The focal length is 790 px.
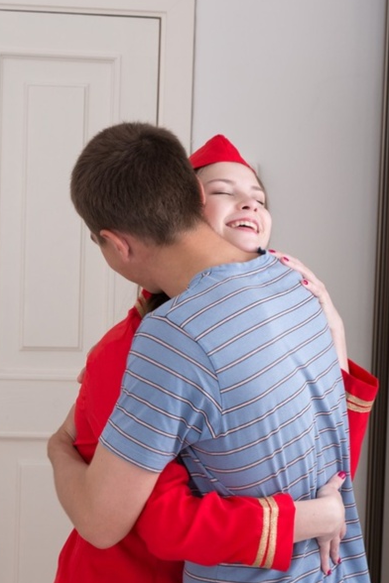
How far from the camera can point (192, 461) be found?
1041 millimetres

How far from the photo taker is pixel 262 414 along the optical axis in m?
0.98

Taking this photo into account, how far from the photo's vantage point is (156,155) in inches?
41.5

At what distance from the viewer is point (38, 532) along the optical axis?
247 cm

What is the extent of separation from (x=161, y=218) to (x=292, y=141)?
152 centimetres

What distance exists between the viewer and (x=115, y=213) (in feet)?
3.40

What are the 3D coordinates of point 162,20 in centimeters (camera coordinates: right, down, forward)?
(-10, -83, 243)

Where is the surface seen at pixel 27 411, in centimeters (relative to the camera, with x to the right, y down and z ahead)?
(-52, 38, 246)

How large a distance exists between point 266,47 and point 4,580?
72.9 inches

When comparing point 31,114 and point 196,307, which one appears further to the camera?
point 31,114

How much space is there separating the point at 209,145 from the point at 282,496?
0.61 metres

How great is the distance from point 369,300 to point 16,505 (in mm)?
1279

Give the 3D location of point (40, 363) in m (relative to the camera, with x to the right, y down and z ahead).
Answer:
(-0.48, 0.23, 2.48)

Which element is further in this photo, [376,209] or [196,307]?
[376,209]

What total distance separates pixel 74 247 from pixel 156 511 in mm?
1581

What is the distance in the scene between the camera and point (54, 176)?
8.04 feet

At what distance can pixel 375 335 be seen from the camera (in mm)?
2455

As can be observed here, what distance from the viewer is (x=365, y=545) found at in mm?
2447

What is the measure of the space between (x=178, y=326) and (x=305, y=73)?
1714mm

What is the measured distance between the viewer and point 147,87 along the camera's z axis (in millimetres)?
2446

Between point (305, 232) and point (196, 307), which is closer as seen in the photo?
point (196, 307)
